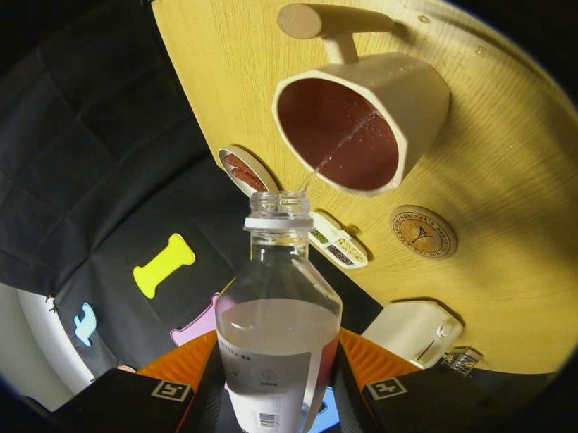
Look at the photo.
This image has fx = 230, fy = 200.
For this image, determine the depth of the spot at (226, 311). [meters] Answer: 0.091
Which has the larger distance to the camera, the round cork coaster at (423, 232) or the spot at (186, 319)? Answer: spot at (186, 319)
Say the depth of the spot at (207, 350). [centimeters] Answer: 9.6
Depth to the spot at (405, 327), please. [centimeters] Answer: 33.3
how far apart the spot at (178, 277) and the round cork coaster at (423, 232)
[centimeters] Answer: 79.7
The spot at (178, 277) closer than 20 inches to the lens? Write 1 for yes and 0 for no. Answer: 0
